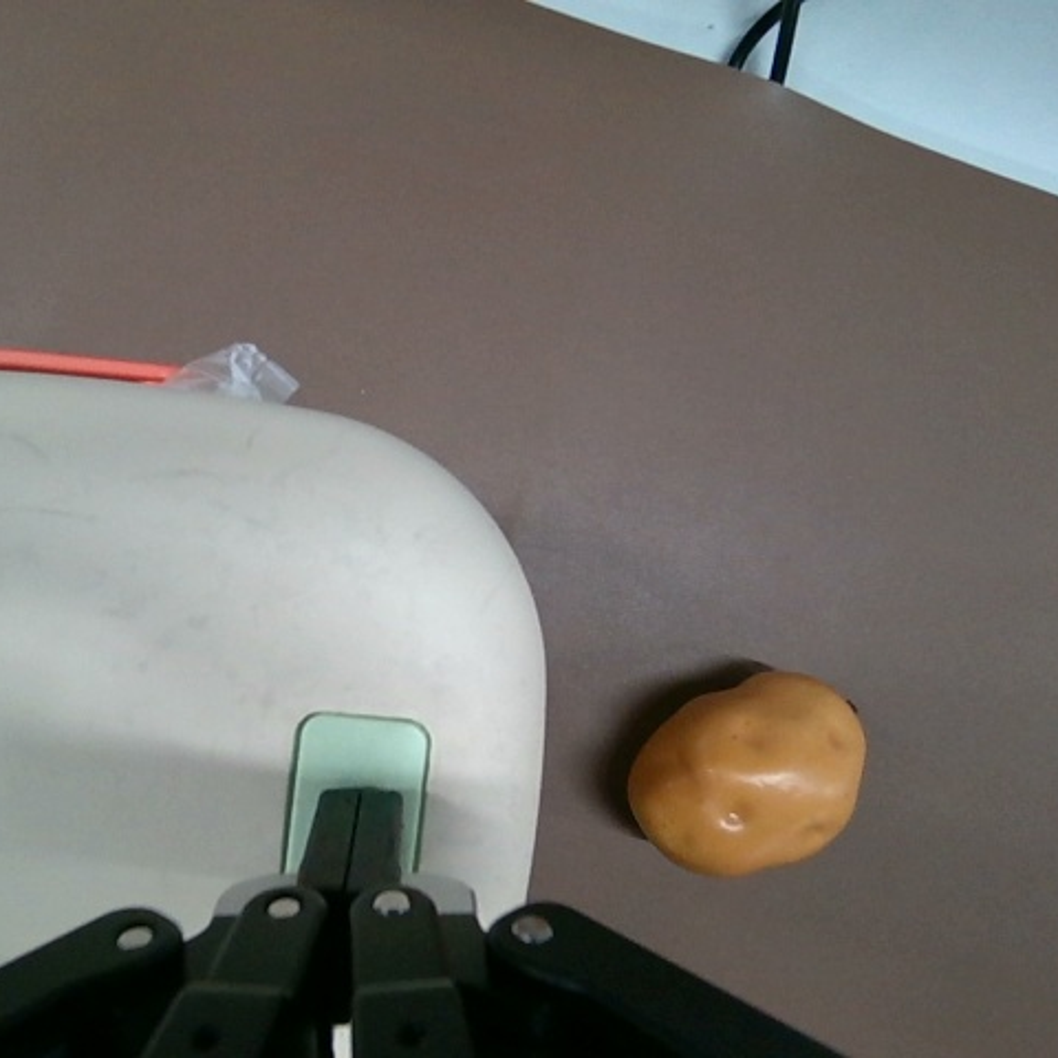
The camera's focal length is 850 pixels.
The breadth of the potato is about 9 centimetres.
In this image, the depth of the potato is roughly 30 centimetres.
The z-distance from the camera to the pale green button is 16 centimetres.
